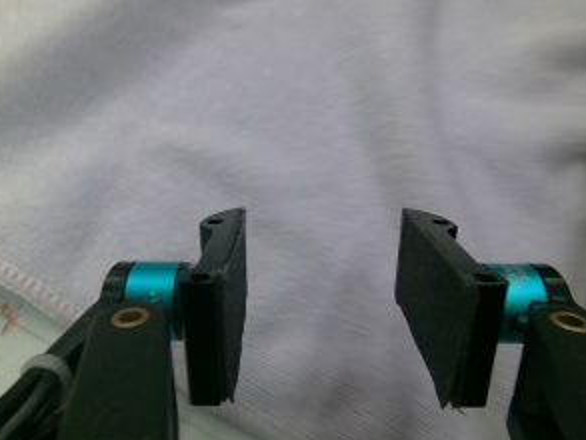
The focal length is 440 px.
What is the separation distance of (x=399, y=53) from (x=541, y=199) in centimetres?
8.8

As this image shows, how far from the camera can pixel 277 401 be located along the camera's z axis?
11.8 centimetres

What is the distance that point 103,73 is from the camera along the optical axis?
17.1 cm

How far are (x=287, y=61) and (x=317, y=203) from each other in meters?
0.07

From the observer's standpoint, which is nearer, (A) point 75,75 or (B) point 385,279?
(B) point 385,279

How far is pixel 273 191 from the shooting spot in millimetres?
155

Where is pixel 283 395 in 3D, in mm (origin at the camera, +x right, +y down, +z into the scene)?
(-3, 48, 119)

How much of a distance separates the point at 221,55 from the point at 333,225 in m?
0.10

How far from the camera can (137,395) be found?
5.4 cm

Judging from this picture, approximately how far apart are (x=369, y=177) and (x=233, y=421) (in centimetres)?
9.7

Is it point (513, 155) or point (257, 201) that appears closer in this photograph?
point (257, 201)

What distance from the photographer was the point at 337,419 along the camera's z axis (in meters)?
0.12

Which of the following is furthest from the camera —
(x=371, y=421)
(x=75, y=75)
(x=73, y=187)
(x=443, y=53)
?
(x=443, y=53)

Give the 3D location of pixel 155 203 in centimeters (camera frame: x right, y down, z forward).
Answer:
(-4.5, -0.6, 14.1)

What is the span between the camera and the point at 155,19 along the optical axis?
186 millimetres

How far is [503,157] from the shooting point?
172 mm

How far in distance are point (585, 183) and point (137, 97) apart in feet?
0.58

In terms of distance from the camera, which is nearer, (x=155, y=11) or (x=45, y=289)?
(x=45, y=289)

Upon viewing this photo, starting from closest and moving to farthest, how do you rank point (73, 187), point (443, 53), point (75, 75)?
point (73, 187) < point (75, 75) < point (443, 53)

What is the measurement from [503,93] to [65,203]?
180 mm

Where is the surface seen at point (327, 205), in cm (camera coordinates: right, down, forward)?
(1.2, -0.5, 15.6)

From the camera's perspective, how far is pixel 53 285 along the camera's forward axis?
0.13 meters

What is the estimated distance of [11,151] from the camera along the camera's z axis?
15.4 cm
